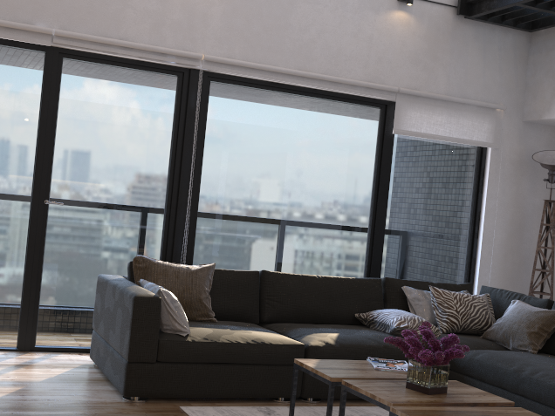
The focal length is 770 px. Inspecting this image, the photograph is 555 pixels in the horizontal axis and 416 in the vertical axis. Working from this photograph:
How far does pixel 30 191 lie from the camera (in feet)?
16.6

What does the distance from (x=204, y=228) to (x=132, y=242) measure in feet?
1.79

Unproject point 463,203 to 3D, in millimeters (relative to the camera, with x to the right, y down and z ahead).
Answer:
(1538, -36, 6541)

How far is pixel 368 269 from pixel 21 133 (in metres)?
2.84

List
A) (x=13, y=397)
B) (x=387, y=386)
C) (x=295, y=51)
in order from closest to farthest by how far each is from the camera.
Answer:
(x=387, y=386) < (x=13, y=397) < (x=295, y=51)

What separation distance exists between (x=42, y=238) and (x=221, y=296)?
1.27m

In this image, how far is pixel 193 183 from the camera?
18.1 ft

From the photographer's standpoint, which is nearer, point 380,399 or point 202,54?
point 380,399

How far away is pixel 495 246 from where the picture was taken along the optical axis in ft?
21.6

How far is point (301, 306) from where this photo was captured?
5.24m

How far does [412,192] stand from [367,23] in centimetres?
139

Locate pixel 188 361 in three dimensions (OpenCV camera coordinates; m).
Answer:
(-0.49, 0.84, 4.22)

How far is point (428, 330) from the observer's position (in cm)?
354

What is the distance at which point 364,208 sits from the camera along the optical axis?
6151mm

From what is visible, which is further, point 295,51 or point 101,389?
point 295,51

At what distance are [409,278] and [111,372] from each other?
2.85 m

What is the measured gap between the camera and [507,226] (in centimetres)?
663

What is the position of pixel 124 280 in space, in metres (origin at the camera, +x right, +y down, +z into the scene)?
(-0.94, 0.45, 4.70)

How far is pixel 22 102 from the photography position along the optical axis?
502 centimetres

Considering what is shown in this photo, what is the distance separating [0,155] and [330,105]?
2486 millimetres

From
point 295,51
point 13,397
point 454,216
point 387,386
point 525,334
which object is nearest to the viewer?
point 387,386

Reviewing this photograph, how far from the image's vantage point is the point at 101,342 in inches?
184

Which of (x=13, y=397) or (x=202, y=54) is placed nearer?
(x=13, y=397)
